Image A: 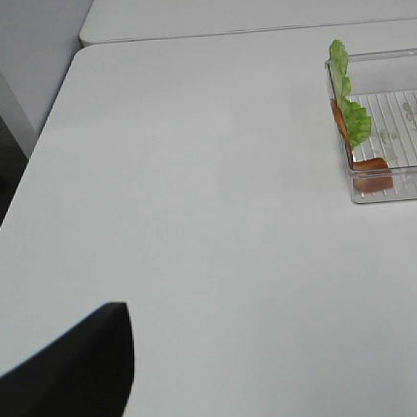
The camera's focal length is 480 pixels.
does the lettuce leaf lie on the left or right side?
right
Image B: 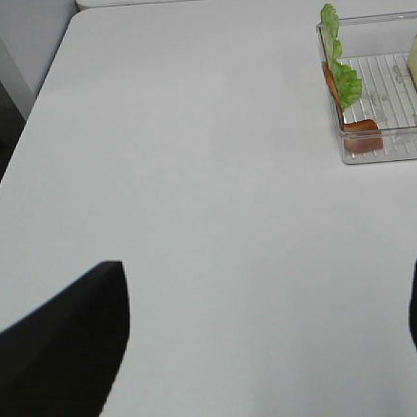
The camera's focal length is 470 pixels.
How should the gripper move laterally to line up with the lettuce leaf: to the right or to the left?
right
